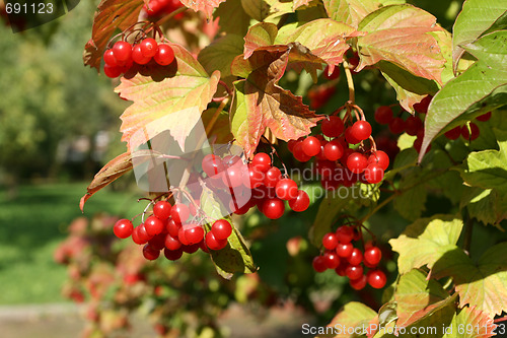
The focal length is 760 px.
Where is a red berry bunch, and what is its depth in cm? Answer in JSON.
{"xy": [173, 232], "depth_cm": 37.9}
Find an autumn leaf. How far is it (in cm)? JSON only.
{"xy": [166, 98], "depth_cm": 38.5}
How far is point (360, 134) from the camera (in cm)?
37.4
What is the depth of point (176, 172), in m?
0.394
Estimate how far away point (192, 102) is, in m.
0.381
